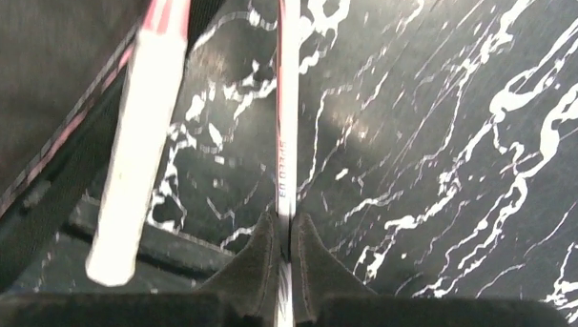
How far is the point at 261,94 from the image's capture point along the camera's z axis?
0.778 ft

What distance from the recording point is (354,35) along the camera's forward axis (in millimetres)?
225

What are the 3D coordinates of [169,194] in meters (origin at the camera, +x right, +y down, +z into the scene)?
(-0.076, 0.020, 0.263)

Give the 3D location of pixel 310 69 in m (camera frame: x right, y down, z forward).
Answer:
(0.012, -0.053, 0.231)

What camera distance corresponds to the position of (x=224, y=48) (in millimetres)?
223

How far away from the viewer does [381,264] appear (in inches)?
11.93

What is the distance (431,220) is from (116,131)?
211mm

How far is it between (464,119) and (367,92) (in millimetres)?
65

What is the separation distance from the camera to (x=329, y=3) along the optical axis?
0.216 metres

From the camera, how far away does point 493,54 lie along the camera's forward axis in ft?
0.771

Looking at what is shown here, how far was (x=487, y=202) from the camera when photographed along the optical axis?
28.3 centimetres

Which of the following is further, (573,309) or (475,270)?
(573,309)

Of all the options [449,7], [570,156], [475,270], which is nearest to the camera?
[449,7]

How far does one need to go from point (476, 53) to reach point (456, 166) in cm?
7.3

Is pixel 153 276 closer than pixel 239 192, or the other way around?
pixel 239 192

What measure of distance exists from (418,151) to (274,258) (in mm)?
184

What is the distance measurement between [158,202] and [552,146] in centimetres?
25.9

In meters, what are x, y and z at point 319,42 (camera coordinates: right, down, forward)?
(0.016, -0.066, 0.225)

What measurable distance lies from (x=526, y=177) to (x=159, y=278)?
26.7cm

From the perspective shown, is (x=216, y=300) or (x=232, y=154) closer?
(x=216, y=300)

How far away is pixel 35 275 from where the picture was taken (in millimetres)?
289

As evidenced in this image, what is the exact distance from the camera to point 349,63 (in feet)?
0.760

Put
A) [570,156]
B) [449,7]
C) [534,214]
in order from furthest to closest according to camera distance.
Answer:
[534,214] → [570,156] → [449,7]
